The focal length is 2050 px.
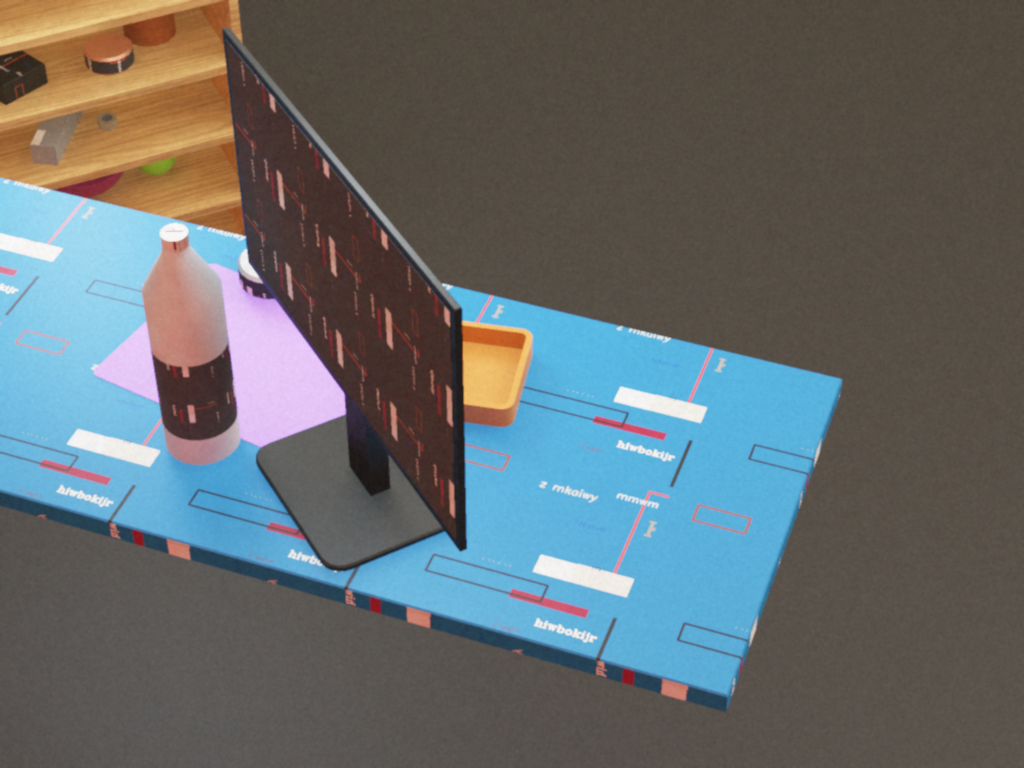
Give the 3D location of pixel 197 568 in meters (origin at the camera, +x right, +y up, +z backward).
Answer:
(-0.507, -0.298, -3.305)

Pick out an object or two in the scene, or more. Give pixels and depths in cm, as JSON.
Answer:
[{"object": "bottle", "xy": [190, 352], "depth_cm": 226.2}]

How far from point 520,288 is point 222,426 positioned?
4.972ft

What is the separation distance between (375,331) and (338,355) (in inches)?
5.95

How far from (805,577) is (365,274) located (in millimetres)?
1452

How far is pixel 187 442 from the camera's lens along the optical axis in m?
2.358

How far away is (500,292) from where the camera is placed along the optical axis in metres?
3.805

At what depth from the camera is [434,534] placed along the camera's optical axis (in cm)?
229.7

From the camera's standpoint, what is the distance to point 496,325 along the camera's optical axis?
2.518 meters

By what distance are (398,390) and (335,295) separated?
146mm

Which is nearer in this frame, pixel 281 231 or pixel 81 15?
pixel 281 231

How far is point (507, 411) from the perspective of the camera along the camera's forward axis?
241.4 cm

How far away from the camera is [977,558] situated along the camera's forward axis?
3324 millimetres

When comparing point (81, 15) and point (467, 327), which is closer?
point (467, 327)

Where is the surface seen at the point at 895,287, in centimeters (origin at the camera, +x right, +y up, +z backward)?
(71.4, 18.0, -381.8)

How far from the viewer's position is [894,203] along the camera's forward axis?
4002 mm

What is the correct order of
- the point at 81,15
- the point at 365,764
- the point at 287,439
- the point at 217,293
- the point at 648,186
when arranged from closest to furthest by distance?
1. the point at 217,293
2. the point at 287,439
3. the point at 365,764
4. the point at 81,15
5. the point at 648,186

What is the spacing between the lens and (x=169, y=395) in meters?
2.315
